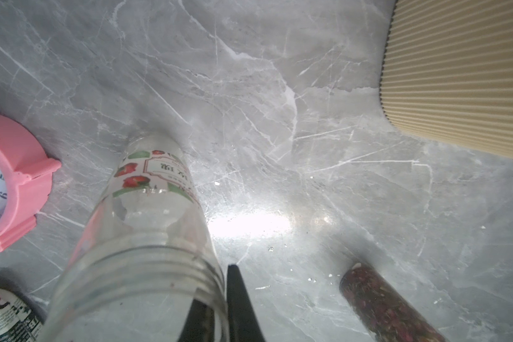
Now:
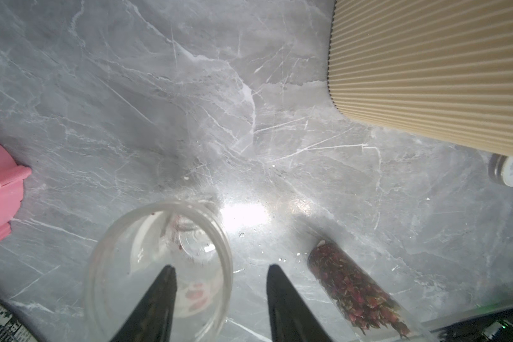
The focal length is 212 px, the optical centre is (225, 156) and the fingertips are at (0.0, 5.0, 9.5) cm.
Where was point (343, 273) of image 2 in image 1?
[385, 303]
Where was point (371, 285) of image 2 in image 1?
[421, 322]
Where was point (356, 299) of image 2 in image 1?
[402, 337]
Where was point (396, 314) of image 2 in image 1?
out of view
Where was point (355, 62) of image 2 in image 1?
[413, 69]
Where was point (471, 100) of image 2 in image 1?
out of view
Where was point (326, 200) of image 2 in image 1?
[366, 219]
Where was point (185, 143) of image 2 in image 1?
[219, 146]
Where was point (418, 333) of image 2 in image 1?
out of view
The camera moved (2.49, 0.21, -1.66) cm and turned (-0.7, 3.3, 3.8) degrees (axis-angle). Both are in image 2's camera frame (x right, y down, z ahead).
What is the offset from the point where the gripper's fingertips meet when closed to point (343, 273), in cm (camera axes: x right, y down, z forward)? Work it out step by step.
Match in image 1: (385, 303)
Lens distortion: small
Without the rotation = (385, 303) rotated by (0.7, -3.3, -3.8) degrees = (374, 283)
Parallax in x = 374 - 343 = 31 px
Pixels from centre = 374 - 225 = 149 px
Depth = (focal length * move right - pixels from centre * move ahead) / parallax = (212 * 2.49 - 149 * (-1.66)) / 31 = (527.88 - (-247.34)) / 31 = 775.22 / 31 = 25.0 cm
Right of the camera ~ 14.0 cm
Down from the camera ~ 13.0 cm
Offset = (right, down, depth) - fingertips = (14.0, 13.0, 25.0) - (0.0, 5.0, 9.5) = (14.0, 8.0, 15.5) cm
Is that point where the fingertips would close? no
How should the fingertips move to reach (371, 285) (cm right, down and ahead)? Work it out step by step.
Match in image 1: (421, 322)
Lens distortion: small
Without the rotation = (421, 322) rotated by (0.7, -3.3, -3.8) degrees = (408, 298)
Parallax in x = 408 - 371 = 37 px
Pixels from centre = 408 - 225 = 183 px
Depth = (focal length * move right - pixels from centre * move ahead) / parallax = (212 * 2.49 - 183 * (-1.66)) / 37 = (527.88 - (-303.78)) / 37 = 831.66 / 37 = 22.5 cm
Right of the camera ~ 15.6 cm
Down from the camera ~ 12.9 cm
Offset = (right, down, depth) - fingertips = (15.6, 12.9, 22.5) - (0.0, 5.0, 9.5) = (15.6, 7.9, 13.0) cm
Is that point where the fingertips would close? no
